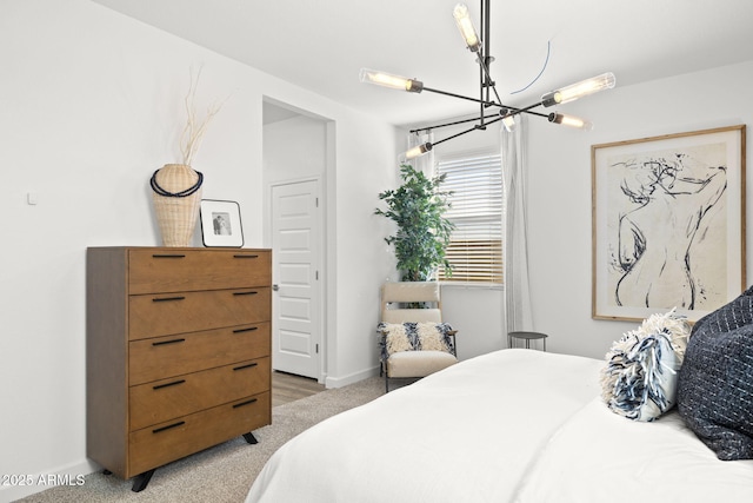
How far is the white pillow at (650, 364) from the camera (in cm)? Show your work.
Edges: (674, 307), (648, 421)
True size ≈ 37.1 cm
Apparent size = √((674 - 648)² + (421 - 307)²) = 117 px
Focal length ≈ 470 px
Depth = focal length × true size / apparent size = 470 × 37.1 / 117 = 149.0 cm
